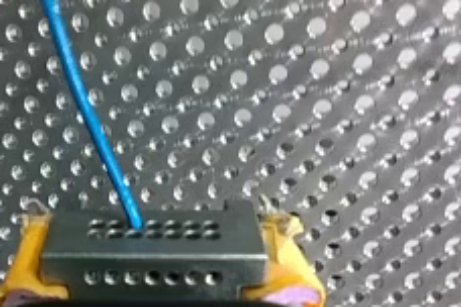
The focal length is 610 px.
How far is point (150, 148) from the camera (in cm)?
34.2
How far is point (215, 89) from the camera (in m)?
0.319
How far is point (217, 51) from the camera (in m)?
0.311
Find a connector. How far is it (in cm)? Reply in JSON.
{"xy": [150, 251], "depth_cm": 11.0}
